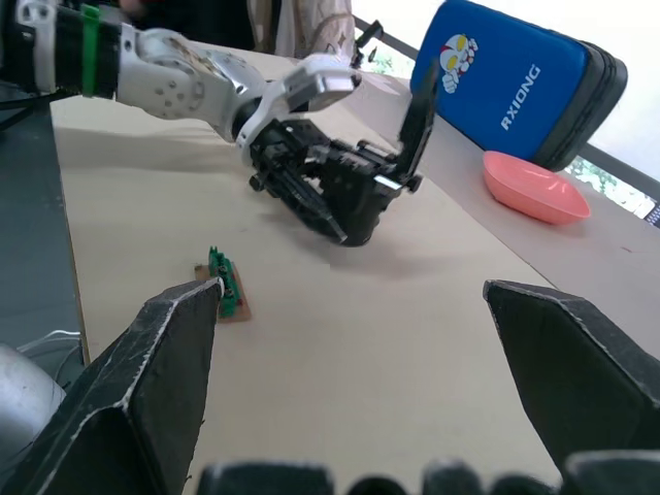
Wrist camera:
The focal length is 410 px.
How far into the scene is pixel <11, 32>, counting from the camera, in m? 0.257 metres from the camera.
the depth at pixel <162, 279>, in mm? 246 millimetres, roughly.
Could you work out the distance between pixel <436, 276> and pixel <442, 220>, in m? It comes to 0.106 metres.
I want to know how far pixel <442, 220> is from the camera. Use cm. Its depth is about 42.5 centimetres.
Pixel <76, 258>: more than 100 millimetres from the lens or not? Yes
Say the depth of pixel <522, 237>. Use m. 0.453 metres.
